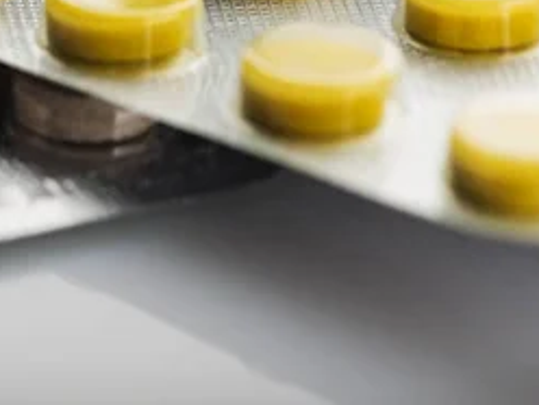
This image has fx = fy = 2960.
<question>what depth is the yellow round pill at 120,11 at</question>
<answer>19.7 cm</answer>
